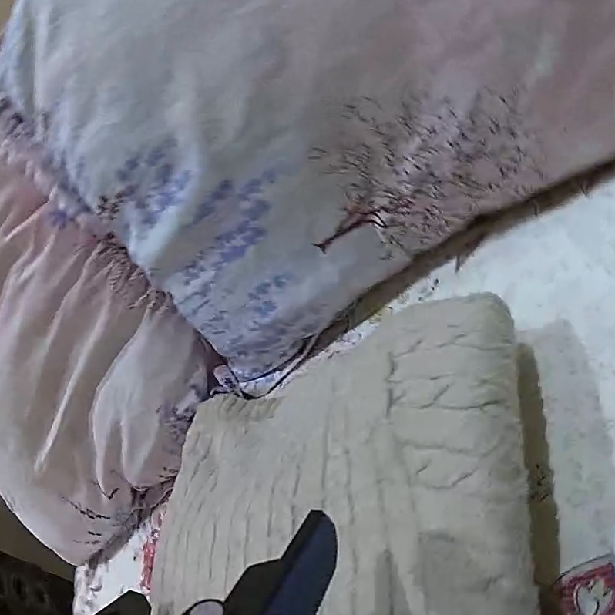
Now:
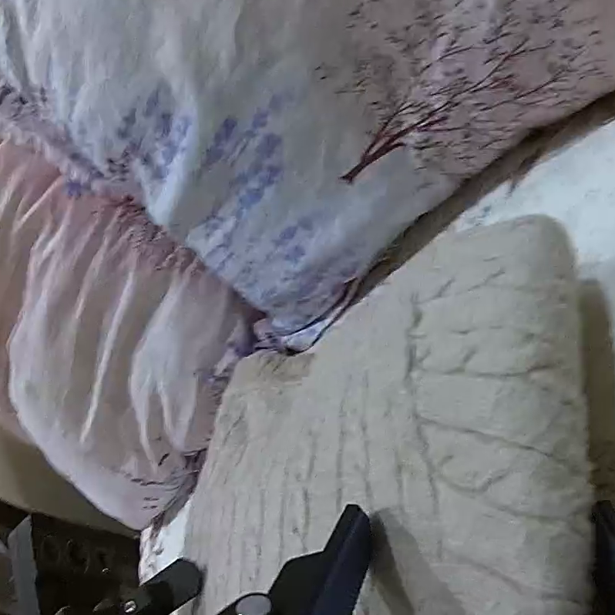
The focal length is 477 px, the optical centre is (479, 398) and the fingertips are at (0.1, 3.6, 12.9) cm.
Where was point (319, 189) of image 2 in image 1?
[295, 252]
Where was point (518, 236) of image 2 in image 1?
[473, 308]
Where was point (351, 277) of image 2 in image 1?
[311, 333]
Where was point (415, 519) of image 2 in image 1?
[395, 517]
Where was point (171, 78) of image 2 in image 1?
[179, 133]
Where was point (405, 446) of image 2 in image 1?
[386, 463]
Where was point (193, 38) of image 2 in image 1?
[206, 102]
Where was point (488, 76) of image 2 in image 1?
[450, 172]
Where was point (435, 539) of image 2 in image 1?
[414, 530]
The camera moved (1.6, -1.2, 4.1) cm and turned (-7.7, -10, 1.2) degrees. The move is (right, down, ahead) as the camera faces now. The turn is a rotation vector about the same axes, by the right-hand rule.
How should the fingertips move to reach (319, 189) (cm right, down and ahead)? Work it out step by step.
In image 1: (295, 252)
Lens distortion: noticeable, but triangulation still works here
Corrected for the turn = (295, 252) rotated by (7.7, 10, -1.2) degrees = (375, 191)
Parallax in x = 375 - 319 = 56 px
Pixels from centre = 375 - 479 = -104 px
Depth = (focal length * move right - pixels from centre * move ahead) / parallax = (477 * 1.6 - (-104) * 4.1) / 56 = (763.2 - (-426.4)) / 56 = 1189.6 / 56 = 21.2 cm
Right of the camera: about -8.0 cm
Down from the camera: about -10.4 cm
Offset = (right, down, depth) - fingertips = (-8.0, -10.4, 21.2) - (0.1, 3.6, 12.9) = (-8.1, -14.0, 8.3) cm
Between the fingers? no
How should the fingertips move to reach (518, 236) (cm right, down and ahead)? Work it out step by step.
In image 1: (473, 308)
Lens distortion: small
Corrected for the turn = (473, 308) rotated by (7.7, 10, -1.2) degrees = (556, 237)
Parallax in x = 556 - 518 = 38 px
Pixels from centre = 556 - 479 = 77 px
Depth = (focal length * move right - pixels from centre * move ahead) / parallax = (477 * 1.6 - 77 * 4.1) / 38 = (763.2 - 315.7) / 38 = 447.5 / 38 = 11.8 cm
Right of the camera: about 1.0 cm
Down from the camera: about -4.2 cm
Offset = (right, down, depth) - fingertips = (1.0, -4.2, 11.8) - (0.1, 3.6, 12.9) = (0.9, -7.8, -1.1) cm
Between the fingers? no
